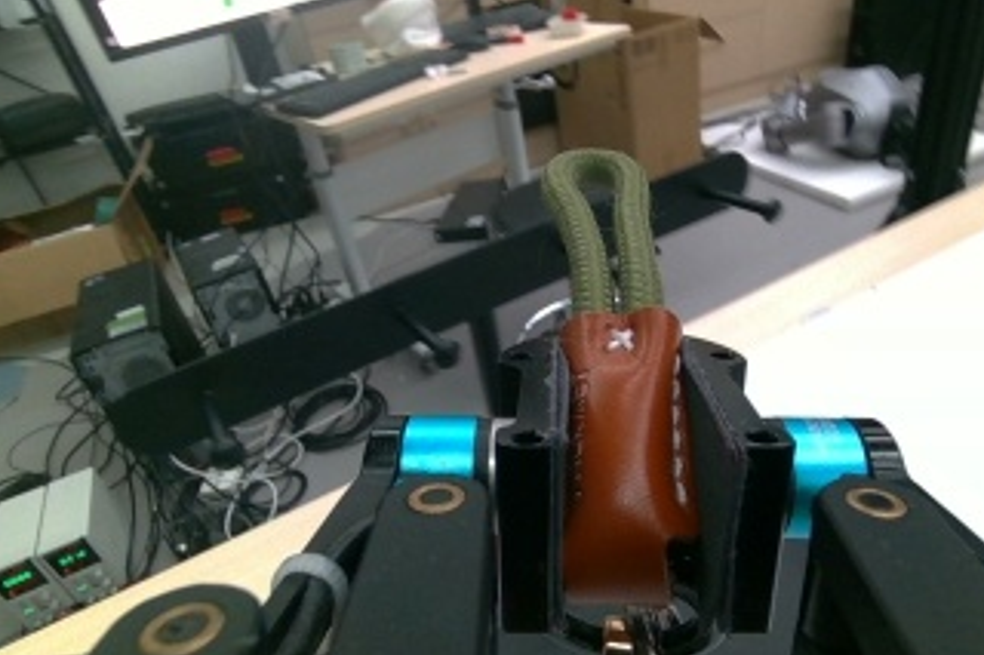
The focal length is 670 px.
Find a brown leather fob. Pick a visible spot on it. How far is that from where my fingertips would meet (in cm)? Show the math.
Where the fingertips would meet: at (612, 400), depth ~ 11.2 cm
Brown leather fob: at (628, 450), depth ~ 8.9 cm
Ahead = object depth - fingertip depth = 8.9 - 11.2 = -2.3 cm
Right of the fingertips ~ 0.0 cm
Down from the fingertips ~ 0.5 cm
Total distance = sqrt(ahead**2 + right**2 + down**2) = sqrt((-2.3)**2 + 0.0**2 + 0.5**2) = 2.4 cm
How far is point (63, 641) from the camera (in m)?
0.378
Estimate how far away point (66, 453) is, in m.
1.498
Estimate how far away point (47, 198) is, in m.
2.376
